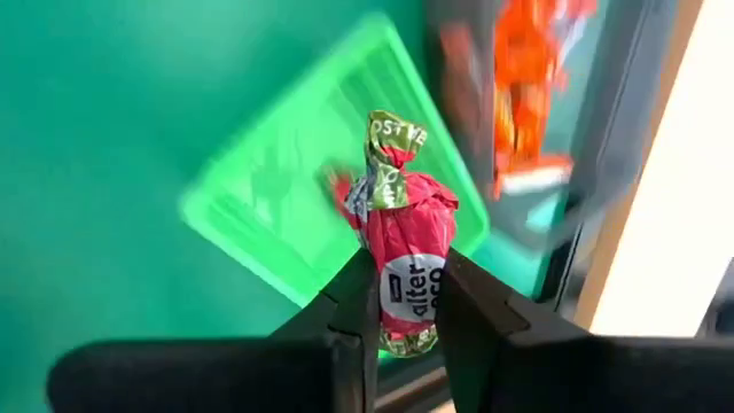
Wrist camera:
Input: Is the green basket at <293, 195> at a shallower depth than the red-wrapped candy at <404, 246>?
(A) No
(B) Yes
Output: (A)
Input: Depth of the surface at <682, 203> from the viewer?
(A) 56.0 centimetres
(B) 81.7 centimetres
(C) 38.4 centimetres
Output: (A)
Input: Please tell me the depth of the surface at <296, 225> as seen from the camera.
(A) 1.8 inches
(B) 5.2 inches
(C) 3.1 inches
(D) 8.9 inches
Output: (D)
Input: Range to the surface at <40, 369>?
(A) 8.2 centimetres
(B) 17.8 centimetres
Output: (B)
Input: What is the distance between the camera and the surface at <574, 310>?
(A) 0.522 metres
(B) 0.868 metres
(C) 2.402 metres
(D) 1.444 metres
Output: (A)
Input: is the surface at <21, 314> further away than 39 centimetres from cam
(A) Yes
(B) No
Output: (B)
